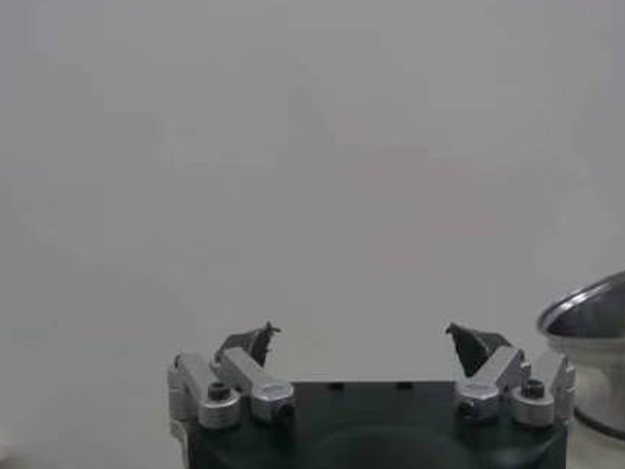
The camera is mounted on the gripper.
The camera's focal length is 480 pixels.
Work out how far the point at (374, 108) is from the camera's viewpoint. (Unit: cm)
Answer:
66.3 cm
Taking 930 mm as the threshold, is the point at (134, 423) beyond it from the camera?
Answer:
nope
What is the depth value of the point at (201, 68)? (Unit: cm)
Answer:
66.6 cm
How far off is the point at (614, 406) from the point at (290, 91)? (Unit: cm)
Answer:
52.8 cm
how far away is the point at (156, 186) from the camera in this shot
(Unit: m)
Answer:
0.668 m
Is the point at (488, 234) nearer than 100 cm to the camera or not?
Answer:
yep
